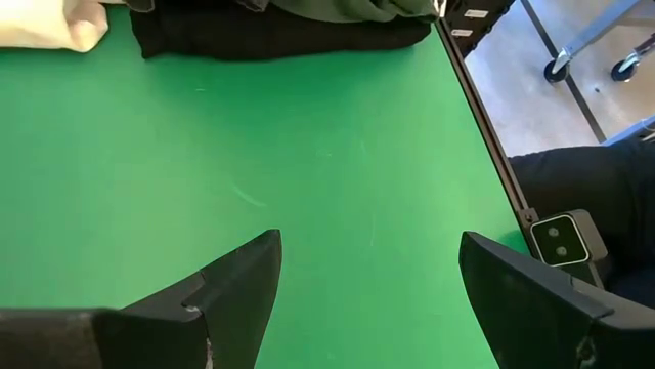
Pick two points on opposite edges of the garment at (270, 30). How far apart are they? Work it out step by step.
Real size ≈ 30.7 cm
Endpoints: (133, 30), (429, 30)
Size in pixels = 429 - 133 = 296 px
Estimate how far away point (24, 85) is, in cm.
25.7
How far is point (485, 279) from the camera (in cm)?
8.6
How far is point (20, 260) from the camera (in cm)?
21.5
